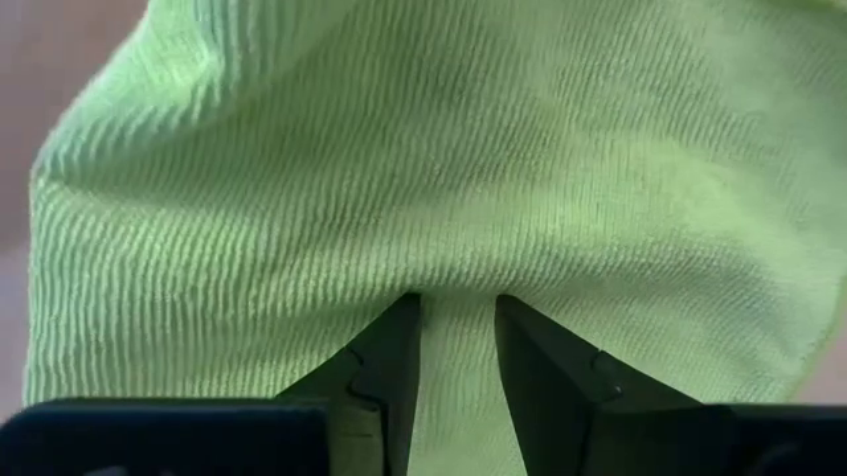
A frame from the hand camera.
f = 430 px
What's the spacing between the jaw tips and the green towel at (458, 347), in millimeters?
12 mm.
